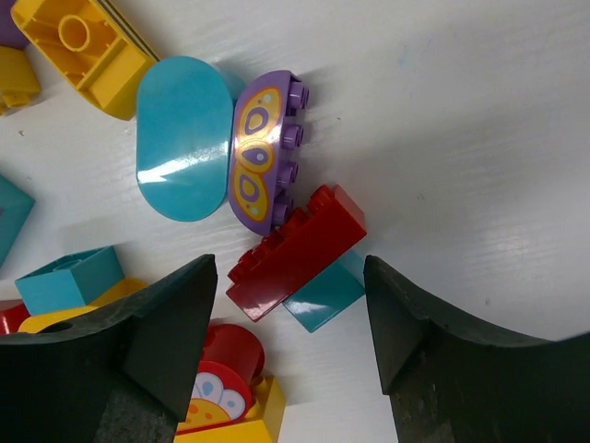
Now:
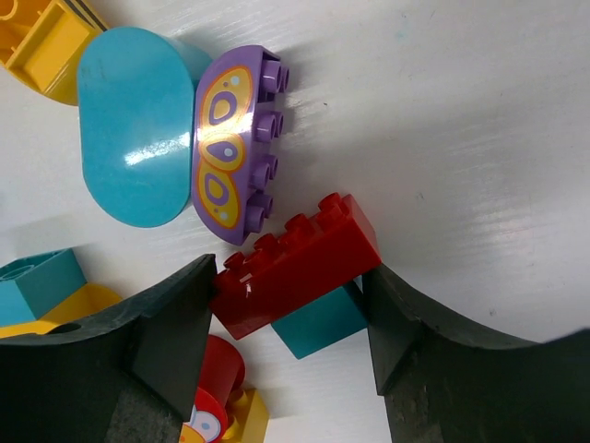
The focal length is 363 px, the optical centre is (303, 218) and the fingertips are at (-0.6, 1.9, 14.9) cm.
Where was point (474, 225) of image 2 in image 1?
[467, 223]
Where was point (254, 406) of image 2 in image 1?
[273, 392]
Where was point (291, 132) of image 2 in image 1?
[309, 142]
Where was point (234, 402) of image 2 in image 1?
[255, 387]
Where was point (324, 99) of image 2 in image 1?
[338, 114]
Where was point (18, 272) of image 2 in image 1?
[69, 265]
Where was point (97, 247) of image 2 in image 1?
[136, 244]
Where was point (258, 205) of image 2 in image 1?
[283, 203]
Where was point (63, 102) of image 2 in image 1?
[116, 117]
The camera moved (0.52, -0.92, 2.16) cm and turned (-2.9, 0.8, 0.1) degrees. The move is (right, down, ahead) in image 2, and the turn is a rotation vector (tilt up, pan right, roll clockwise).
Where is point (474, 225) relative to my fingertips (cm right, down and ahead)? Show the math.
Same point in image 1: (467, 223)
Lens distortion: small
Without the rotation = (467, 223) rotated by (2.9, -0.8, -0.1) degrees = (461, 204)
Shift in y = 204 - 225 = -21 px
Pixels from centre = 204 - 218 = -14 px
Depth = (focal length * move down - pixels from centre * move ahead) / shift = (363 * (-0.92) - (-14) * 2.16) / (-21) = (-333.96 - (-30.24)) / (-21) = -303.72 / (-21) = 14.5 cm
Right of the camera = (x - centre x) * depth / focal length = (474 - 303) * 14.5 / 363 = 6.8 cm
Down from the camera = (y - centre y) * depth / focal length = (225 - 218) * 14.5 / 363 = 0.3 cm
Offset = (right, down, depth) - fingertips = (6.8, 0.3, 14.5) - (-0.6, 1.9, 14.9) = (7.4, -1.6, -0.4) cm
Would closing now pinch that exact spot? no
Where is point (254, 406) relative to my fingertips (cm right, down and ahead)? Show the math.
Same point in image 1: (273, 392)
Lens distortion: small
Without the rotation = (273, 392) rotated by (2.9, -0.8, -0.1) degrees = (269, 370)
Shift in y = 370 - 406 = -36 px
Pixels from centre = 370 - 218 = 152 px
Depth = (focal length * move down - pixels from centre * move ahead) / shift = (363 * (-0.92) - 152 * 2.16) / (-36) = (-333.96 - 328.32) / (-36) = -662.28 / (-36) = 18.4 cm
Right of the camera = (x - centre x) * depth / focal length = (254 - 303) * 18.4 / 363 = -2.5 cm
Down from the camera = (y - centre y) * depth / focal length = (406 - 218) * 18.4 / 363 = 9.5 cm
Offset = (right, down, depth) - fingertips = (-2.5, 9.5, 18.4) - (-0.6, 1.9, 14.9) = (-1.9, 7.6, 3.5) cm
Would closing now pinch that exact spot? no
